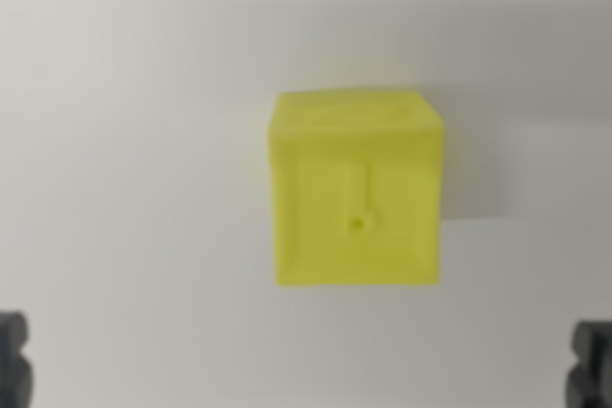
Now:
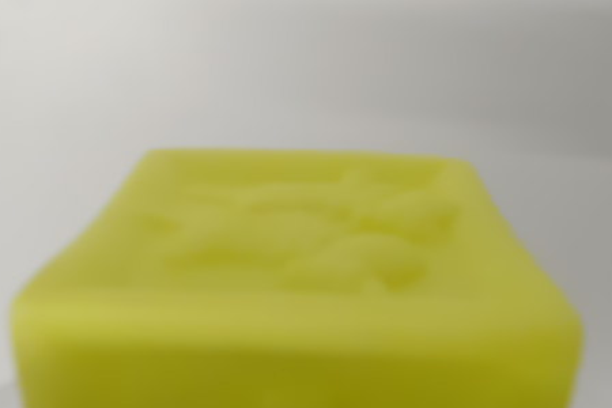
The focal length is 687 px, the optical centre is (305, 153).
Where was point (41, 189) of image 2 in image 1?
[68, 268]
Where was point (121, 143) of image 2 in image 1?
[152, 215]
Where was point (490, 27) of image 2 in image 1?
[543, 72]
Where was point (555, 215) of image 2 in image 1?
out of view
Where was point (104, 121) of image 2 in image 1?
[132, 193]
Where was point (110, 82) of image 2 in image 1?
[137, 151]
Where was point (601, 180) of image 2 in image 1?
out of view
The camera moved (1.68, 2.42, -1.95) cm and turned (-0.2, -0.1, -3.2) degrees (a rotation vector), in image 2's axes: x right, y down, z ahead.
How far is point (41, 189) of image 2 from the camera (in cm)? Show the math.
Same point in image 1: (68, 268)
Lens distortion: small
With the camera's turn undone = (68, 268) rotated by (0.2, 0.1, 3.2) degrees = (63, 252)
Parallax in y = 252 - 189 = 63 px
Pixels from centre = 252 - 153 = 99 px
Depth = (focal length * move down - pixels from centre * move ahead) / parallax = (687 * 2.42 - 99 * (-1.95)) / 63 = (1662.54 - (-193.05)) / 63 = 1855.59 / 63 = 29.5 cm
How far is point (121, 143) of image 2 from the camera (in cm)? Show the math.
Same point in image 1: (152, 215)
Lens distortion: small
With the camera's turn undone = (152, 215) rotated by (0.2, 0.1, 3.2) degrees = (150, 204)
Parallax in y = 204 - 143 = 61 px
Pixels from centre = 204 - 153 = 51 px
Depth = (focal length * move down - pixels from centre * move ahead) / parallax = (687 * 2.42 - 51 * (-1.95)) / 61 = (1662.54 - (-99.45)) / 61 = 1761.99 / 61 = 28.9 cm
